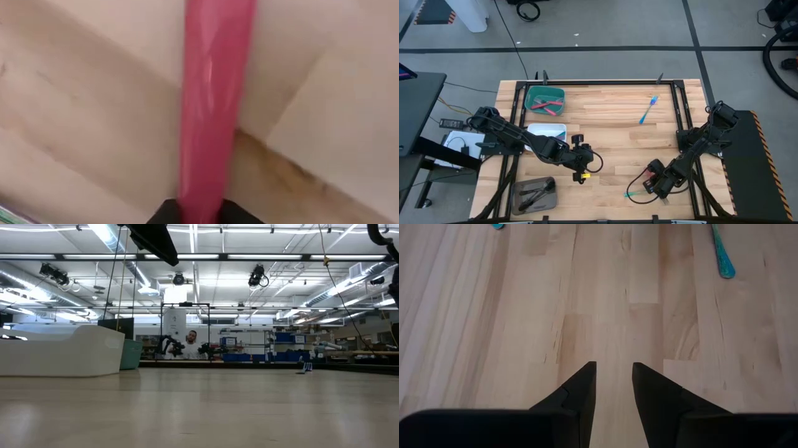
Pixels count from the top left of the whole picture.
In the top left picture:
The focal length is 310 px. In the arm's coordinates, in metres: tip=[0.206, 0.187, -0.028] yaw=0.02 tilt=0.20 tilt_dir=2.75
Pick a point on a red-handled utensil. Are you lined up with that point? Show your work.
Red-handled utensil: at (214, 108)
Where the gripper would land: (203, 209)
Error right in the picture ~ 0.004 m
Error up in the picture ~ 0.038 m
Picture right, in the arm's axes = (cos(yaw), sin(yaw)) = (cos(0.02), sin(0.02)) = (1.000, 0.020)
Picture up, in the arm's axes = (-sin(yaw), cos(yaw)) = (-0.020, 1.000)
Move = error right * picture right + error up * picture up = 0.004 * (1.000, 0.020) + 0.038 * (-0.020, 1.000) = (0.003, 0.038) m
Goal = tip + move = (0.206, 0.187) + (0.003, 0.038) = (0.209, 0.225) m
Length of the move = sqrt(0.003**2 + 0.038**2) = 0.038 m
Lined up (within 0.02 m)? 0.038 >= 0.02, so no
